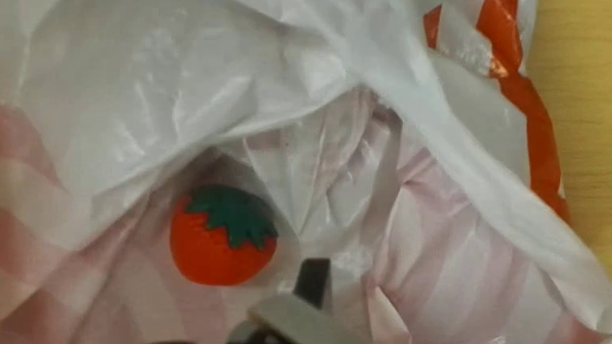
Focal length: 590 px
Should the operator aim the camera further right or left to push the plastic bag at (149,51) out of the frame sooner?
Right.

Suppose the plastic bag at (149,51) gets bumped leftward in the photo. Does that move it toward the centre?
No.

